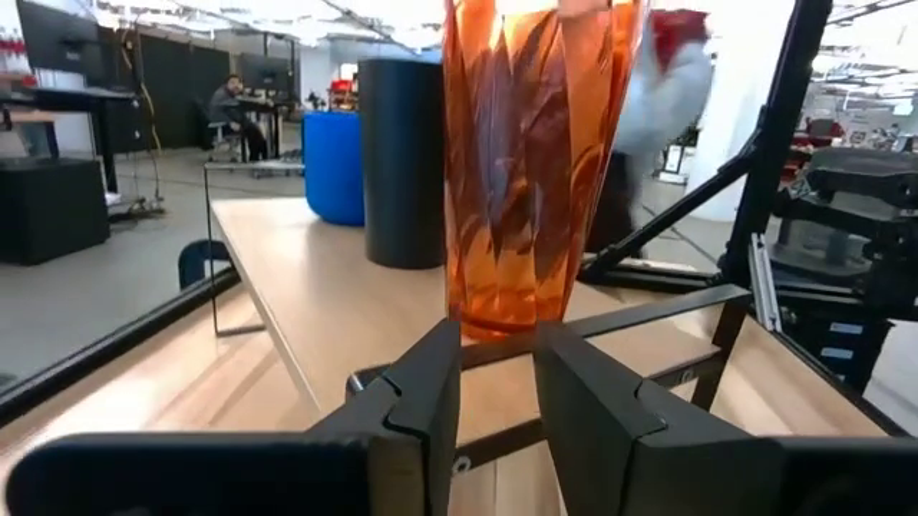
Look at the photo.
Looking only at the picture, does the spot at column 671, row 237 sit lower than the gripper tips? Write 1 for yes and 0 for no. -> 0
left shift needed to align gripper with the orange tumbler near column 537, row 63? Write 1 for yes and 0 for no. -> 0
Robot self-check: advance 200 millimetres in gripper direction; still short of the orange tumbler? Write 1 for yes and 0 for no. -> 0
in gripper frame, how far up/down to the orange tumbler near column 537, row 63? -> up: 66 millimetres
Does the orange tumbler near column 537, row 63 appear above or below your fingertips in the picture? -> above
